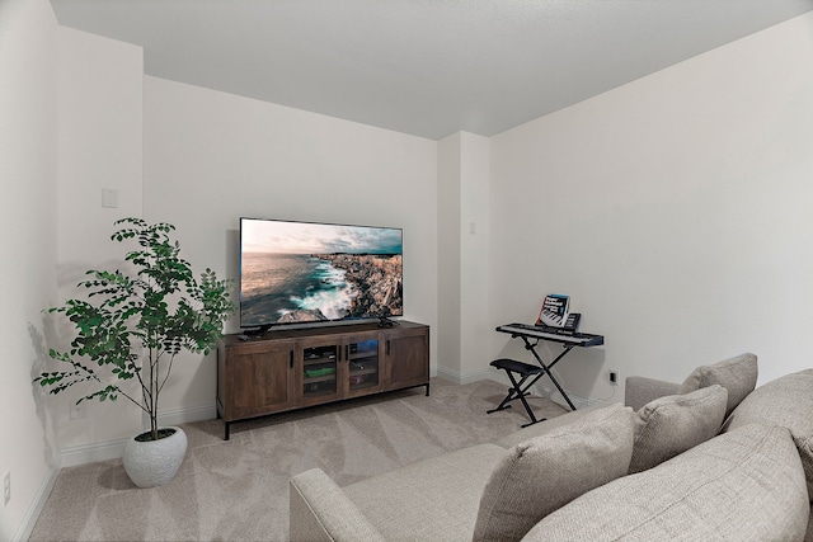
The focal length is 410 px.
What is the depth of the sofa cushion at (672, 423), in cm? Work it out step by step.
Edge pixels: (632, 446), (728, 399)
Actual size ≈ 28.0 cm
Size in the image = √((728 - 632)² + (446 - 399)²) = 107 px
Distance from the camera = focal length · actual size / size in the image = 410 · 28.0 / 107 = 107.3 cm
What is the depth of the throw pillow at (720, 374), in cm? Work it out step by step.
Edge pixels: (682, 384), (756, 384)
Actual size ≈ 27.9 cm
Size in the image = 756 - 682 = 74 px
Distance from the camera = focal length · actual size / size in the image = 410 · 27.9 / 74 = 154.6 cm
